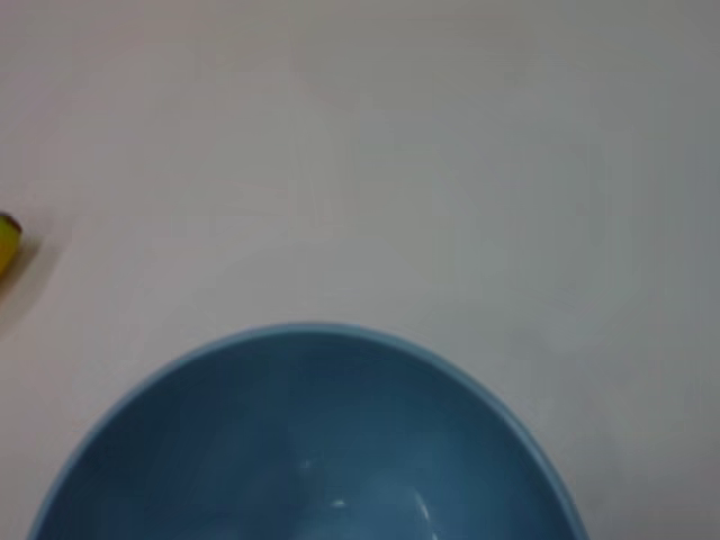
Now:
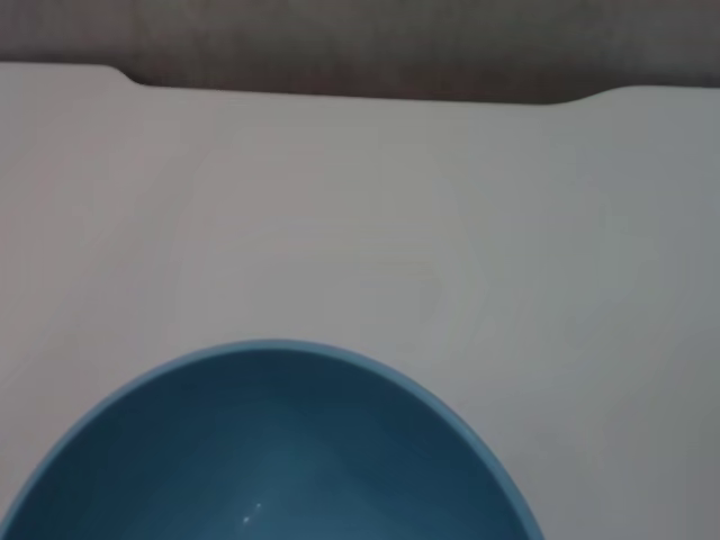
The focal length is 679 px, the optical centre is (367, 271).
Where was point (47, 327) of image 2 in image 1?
[159, 82]
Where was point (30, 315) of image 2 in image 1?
[137, 68]
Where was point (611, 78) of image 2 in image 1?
out of view
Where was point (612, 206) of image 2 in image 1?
out of view
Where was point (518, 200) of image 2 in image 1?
out of view
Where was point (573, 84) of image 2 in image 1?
out of view
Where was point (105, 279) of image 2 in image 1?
[215, 26]
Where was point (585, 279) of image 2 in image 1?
out of view
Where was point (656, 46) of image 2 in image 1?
out of view
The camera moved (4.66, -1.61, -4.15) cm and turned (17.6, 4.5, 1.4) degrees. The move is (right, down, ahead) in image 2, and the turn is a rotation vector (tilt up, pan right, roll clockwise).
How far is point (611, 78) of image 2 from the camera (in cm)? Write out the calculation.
Match in image 1: out of view, so can't triangulate
Estimated depth ≈ 46.3 cm
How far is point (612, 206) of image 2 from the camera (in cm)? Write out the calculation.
Match in image 1: out of view, so can't triangulate
Estimated depth ≈ 38.2 cm
